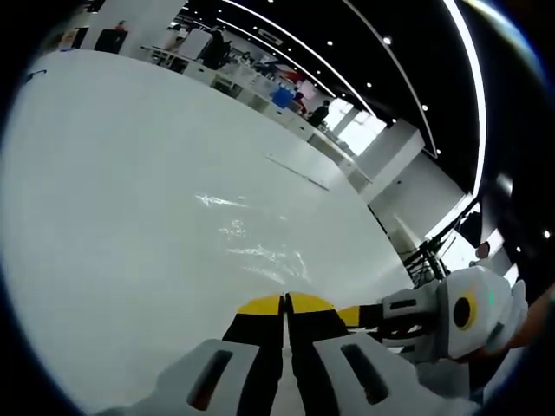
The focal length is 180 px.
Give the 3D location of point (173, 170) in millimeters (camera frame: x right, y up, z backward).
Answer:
(-169, 60, -244)

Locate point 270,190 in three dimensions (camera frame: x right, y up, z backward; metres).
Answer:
(-0.025, 0.041, -0.392)

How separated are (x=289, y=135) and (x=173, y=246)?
90.3 centimetres

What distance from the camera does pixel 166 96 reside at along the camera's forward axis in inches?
15.85

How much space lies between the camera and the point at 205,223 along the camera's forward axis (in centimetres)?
22.4

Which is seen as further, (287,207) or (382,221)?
(382,221)

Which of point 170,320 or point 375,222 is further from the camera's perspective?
point 375,222

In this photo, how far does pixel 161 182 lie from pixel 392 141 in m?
4.74

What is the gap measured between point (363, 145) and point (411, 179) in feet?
5.74

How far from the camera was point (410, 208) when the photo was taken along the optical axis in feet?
13.20

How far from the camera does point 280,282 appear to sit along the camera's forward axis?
234 mm

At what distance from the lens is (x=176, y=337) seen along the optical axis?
10.9cm

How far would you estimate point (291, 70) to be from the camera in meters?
5.17

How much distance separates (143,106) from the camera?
0.970 feet

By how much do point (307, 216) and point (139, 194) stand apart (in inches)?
13.35

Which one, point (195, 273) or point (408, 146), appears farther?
point (408, 146)

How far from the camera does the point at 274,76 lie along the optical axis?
470.2 centimetres

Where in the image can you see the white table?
(104, 173)
